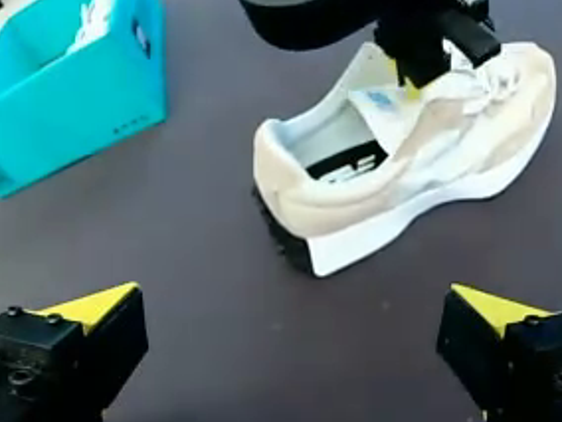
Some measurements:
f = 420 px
Prompt: From where this photo was taken, how far away is the spot at (446, 228), in centimetres?
Response: 32 cm.

Prompt: From the spot at (396, 405), how far is the spot at (446, 228), in centimetres?
Response: 14 cm.

Prompt: The spot at (380, 100) or the spot at (218, 155), farther from camera?
Response: The spot at (218, 155).

Prompt: How much distance separates the camera from the spot at (460, 276), in centimetres?
Response: 29 cm.

Prompt: Quick one: depth of the spot at (396, 405), in centimetres?
Response: 26 cm.

Prompt: The spot at (224, 401) is how far from the camera, in centimetres?
Response: 30 cm.

Prompt: Would the spot at (398, 399) be more than 40 cm from the camera in this shot?
Response: No.

